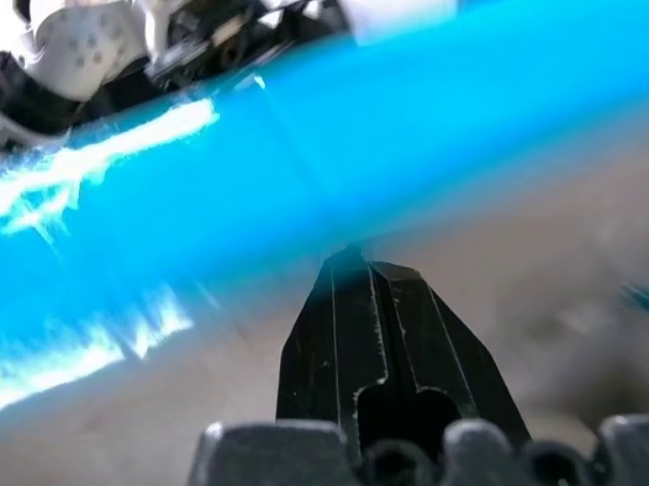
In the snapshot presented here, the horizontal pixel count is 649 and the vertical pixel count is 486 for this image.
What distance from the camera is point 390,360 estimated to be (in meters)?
0.067

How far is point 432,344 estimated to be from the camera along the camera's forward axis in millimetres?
71

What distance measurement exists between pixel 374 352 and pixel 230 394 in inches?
2.25

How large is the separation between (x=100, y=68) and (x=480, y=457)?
31.5 centimetres

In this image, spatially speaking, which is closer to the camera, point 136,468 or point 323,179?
point 323,179

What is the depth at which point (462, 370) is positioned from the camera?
0.067m

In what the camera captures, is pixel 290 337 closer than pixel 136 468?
Yes

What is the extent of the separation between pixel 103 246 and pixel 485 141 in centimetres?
6.9

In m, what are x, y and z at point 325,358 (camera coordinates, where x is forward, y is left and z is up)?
(0.068, 0.000, -0.016)

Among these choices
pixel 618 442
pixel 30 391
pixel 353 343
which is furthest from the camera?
pixel 30 391

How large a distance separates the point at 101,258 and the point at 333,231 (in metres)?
0.038

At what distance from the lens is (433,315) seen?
7.7 cm

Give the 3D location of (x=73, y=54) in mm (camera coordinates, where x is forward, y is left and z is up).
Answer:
(289, 148, 111)

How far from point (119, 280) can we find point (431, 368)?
0.052 meters

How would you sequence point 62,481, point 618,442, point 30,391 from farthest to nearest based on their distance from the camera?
point 62,481 > point 30,391 > point 618,442

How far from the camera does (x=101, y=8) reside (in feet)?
0.921

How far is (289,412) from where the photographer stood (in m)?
0.063

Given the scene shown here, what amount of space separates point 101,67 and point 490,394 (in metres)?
0.305

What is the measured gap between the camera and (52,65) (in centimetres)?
29.2

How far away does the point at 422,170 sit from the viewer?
0.279ft

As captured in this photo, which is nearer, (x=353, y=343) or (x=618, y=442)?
(x=618, y=442)

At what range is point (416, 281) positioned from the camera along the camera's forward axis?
8.5 cm

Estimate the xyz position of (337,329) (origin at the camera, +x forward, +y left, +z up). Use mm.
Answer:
(72, -2, -13)
